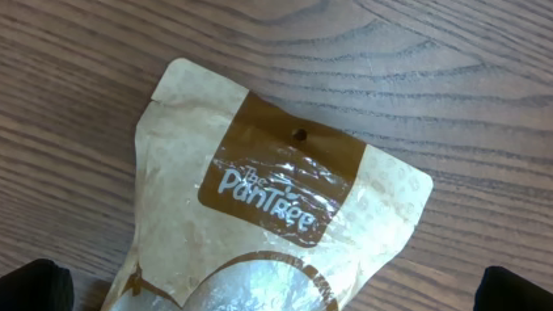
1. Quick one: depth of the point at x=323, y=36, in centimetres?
Around 22.7 centimetres.
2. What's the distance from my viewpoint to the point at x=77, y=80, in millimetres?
Roughly 227 millimetres.
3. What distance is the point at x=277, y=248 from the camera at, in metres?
The point at x=277, y=248 sits about 0.224 metres away.
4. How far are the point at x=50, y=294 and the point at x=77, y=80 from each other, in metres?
Approximately 0.163 metres.
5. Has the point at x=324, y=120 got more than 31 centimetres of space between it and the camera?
no
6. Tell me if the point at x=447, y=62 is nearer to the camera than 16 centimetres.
no
